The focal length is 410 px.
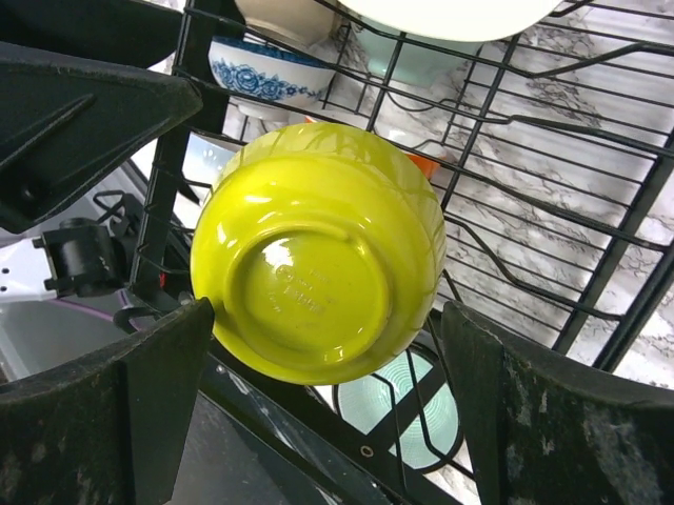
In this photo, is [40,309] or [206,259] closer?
[206,259]

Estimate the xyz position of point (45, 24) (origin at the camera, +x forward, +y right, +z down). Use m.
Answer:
(0.182, -0.131, -0.103)

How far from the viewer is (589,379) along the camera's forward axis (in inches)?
2.98

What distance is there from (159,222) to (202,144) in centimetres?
17.3

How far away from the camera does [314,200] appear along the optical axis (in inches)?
5.14

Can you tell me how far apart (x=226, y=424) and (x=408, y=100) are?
464mm

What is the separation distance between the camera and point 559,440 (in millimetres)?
67

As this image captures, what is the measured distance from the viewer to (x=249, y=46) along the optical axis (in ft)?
1.092

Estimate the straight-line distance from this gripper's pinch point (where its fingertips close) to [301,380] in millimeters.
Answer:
28

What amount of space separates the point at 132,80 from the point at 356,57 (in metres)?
0.308

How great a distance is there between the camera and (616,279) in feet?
1.068

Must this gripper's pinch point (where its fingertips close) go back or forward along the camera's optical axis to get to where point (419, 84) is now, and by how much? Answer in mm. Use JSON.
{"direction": "forward", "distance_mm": 174}

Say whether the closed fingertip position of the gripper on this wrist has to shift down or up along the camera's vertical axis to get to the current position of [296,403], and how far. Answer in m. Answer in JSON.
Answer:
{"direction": "down", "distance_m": 0.049}

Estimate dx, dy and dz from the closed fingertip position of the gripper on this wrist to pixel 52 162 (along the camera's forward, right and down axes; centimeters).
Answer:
(0.5, -10.3, -5.5)

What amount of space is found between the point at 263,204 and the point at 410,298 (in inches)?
2.32

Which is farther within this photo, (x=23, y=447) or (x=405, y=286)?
(x=405, y=286)

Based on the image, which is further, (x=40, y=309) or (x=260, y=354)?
(x=40, y=309)

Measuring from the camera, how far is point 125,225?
0.591m

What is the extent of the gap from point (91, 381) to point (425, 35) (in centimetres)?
14.5

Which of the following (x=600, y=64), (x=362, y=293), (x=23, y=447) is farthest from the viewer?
(x=600, y=64)

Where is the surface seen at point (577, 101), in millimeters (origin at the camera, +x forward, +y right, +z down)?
(324, 188, -122)

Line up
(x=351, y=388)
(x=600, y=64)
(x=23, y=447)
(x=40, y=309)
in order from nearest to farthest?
(x=23, y=447) < (x=600, y=64) < (x=351, y=388) < (x=40, y=309)

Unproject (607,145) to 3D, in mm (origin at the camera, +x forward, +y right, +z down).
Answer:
(317, 207, -85)

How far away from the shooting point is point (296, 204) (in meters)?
0.131

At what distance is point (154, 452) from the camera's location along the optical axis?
0.104 metres

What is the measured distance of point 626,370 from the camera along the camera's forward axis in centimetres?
32.9

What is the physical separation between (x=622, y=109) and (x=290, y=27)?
273mm
